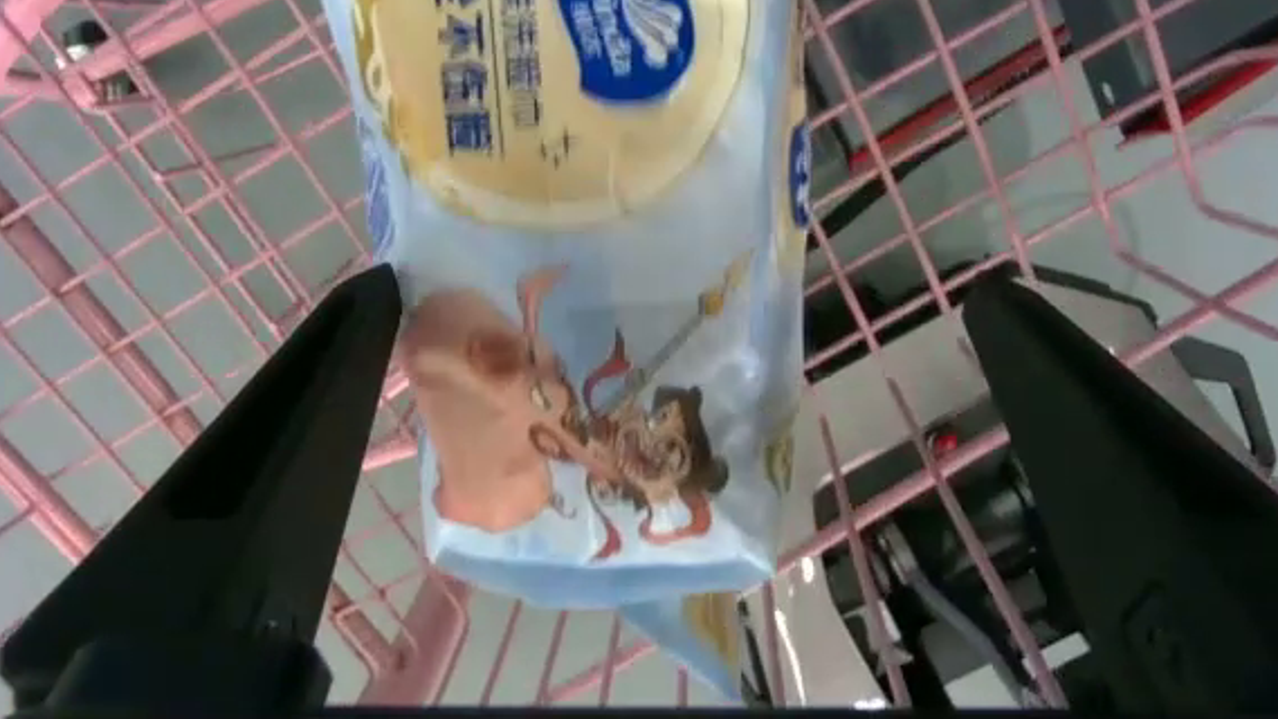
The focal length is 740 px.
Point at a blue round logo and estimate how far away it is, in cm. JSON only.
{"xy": [625, 7], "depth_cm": 9.9}
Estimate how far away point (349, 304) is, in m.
0.112
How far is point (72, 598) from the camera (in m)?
0.070
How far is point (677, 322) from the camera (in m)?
0.116
